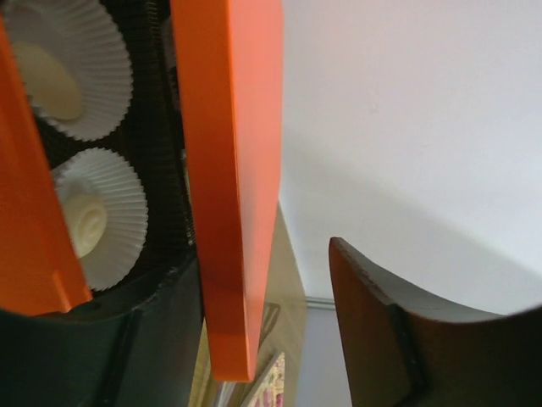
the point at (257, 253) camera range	16.3cm.
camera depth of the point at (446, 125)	50.4cm.
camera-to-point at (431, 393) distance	6.2cm.
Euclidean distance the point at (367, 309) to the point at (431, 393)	3.4cm.
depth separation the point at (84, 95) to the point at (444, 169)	41.0cm.
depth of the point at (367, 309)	9.5cm.
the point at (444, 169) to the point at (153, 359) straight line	60.0cm.
